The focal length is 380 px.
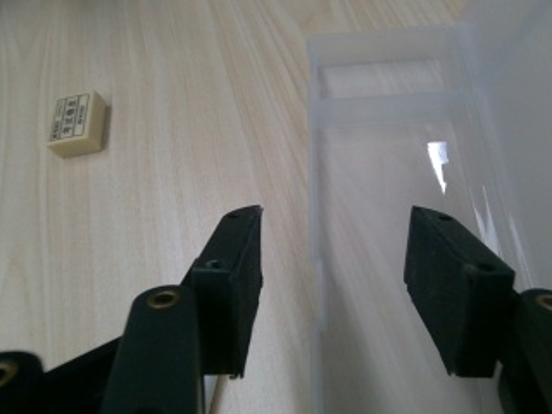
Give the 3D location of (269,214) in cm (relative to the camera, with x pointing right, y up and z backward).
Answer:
(-0.2, -0.3, -16.9)

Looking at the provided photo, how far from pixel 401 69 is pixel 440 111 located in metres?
0.033

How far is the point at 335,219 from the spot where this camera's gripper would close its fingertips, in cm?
5.2

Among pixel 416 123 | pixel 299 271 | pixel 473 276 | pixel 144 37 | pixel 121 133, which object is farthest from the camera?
pixel 144 37

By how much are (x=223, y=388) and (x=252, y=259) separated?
0.254ft

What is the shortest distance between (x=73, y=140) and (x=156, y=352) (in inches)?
6.62

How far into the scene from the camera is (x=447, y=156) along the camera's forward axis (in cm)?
16.7

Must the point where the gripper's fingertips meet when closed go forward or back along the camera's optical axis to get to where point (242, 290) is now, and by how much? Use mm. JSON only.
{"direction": "back", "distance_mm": 35}

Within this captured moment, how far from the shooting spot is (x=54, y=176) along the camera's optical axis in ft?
0.652

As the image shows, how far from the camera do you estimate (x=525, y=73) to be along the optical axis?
0.447 ft

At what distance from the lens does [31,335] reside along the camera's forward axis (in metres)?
0.163

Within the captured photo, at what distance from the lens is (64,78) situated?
9.09 inches

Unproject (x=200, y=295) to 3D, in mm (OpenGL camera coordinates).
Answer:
(-14, -17, -72)

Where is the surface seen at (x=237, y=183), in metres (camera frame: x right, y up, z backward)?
(-0.018, 0.011, -0.179)

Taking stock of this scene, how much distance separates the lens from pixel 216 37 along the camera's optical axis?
22.7 centimetres

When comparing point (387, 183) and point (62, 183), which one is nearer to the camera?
point (387, 183)

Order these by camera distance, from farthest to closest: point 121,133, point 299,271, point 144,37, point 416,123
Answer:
point 144,37 > point 121,133 > point 416,123 > point 299,271

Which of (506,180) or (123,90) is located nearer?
(506,180)

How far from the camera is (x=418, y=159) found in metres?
0.169

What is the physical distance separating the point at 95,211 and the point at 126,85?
3.15 inches

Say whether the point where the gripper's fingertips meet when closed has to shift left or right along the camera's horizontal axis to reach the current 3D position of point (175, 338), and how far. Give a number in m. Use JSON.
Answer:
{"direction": "left", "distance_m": 0.031}

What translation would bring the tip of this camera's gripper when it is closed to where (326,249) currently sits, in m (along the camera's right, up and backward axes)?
(0.006, -0.011, -0.046)

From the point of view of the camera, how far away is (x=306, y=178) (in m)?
0.175

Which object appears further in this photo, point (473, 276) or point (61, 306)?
point (61, 306)

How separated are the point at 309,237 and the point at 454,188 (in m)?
0.067

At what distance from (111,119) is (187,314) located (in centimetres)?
17.6

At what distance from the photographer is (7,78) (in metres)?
0.238
